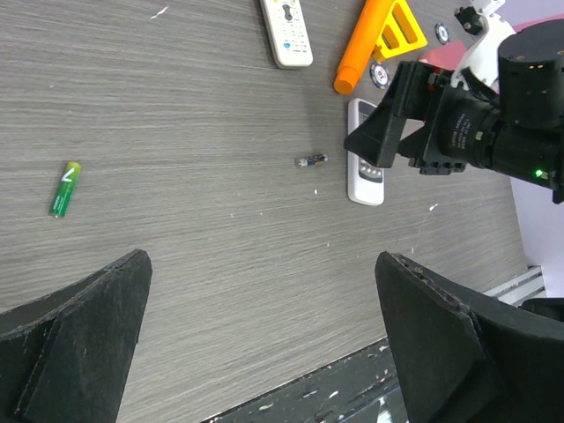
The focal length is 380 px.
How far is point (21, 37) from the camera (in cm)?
28.8
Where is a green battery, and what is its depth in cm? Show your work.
Pixel: (64, 188)
Edges: (56, 216), (75, 162)
Size in pixels = √((75 - 56)² + (216 - 162)²) = 57 px
Real size ≈ 4.3 cm
Distance from the camera = focal length × real size / size in pixels = 380 × 4.3 / 57 = 28.7 cm
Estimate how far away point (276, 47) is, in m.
0.411
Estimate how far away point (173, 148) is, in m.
0.346
